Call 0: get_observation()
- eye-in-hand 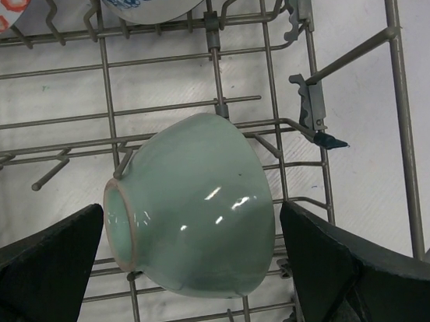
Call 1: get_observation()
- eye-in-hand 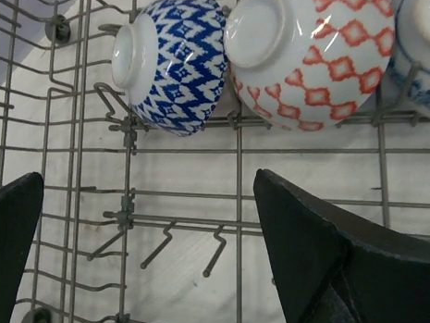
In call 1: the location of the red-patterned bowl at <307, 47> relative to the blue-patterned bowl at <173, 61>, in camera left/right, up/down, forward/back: 7.4 cm right, 0.2 cm up and 4.0 cm back
